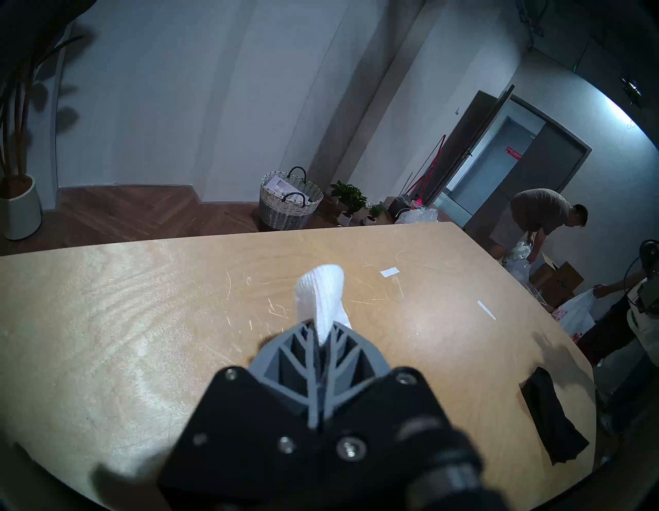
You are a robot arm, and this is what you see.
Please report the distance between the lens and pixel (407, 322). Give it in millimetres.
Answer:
300 millimetres
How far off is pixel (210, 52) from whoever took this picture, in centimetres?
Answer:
109.3 centimetres
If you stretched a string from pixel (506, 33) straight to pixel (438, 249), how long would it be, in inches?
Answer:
154.8 inches
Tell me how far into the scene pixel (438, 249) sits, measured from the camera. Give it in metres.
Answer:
0.529 metres
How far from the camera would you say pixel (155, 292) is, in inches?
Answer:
7.2 inches
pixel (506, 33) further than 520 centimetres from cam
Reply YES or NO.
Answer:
NO
